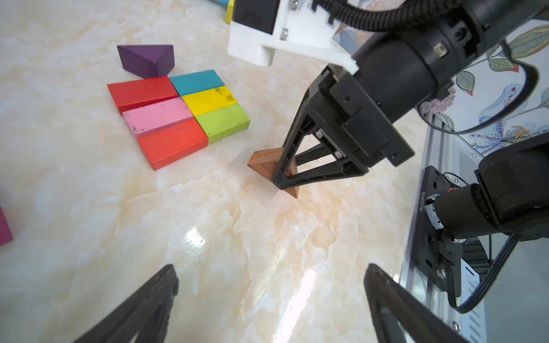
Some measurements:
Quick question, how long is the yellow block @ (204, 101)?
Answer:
5.7 cm
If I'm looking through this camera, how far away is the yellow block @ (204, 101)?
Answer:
23.1 cm
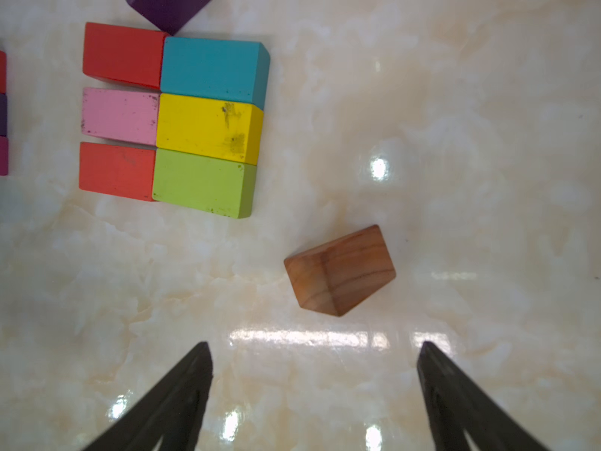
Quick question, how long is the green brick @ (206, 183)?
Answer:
6.2 cm
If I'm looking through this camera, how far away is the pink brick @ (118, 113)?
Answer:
15.7 cm
